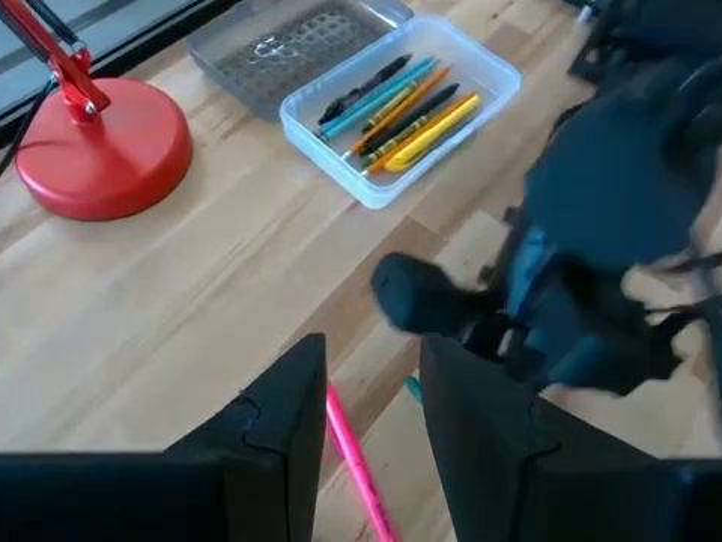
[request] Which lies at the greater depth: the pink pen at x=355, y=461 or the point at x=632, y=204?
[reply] the pink pen at x=355, y=461
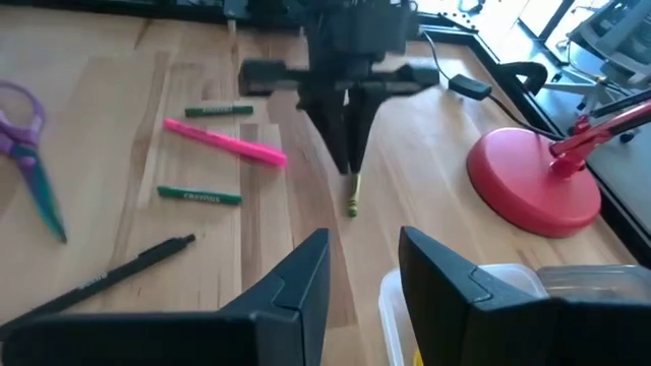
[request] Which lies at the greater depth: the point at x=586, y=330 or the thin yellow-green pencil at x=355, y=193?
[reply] the thin yellow-green pencil at x=355, y=193
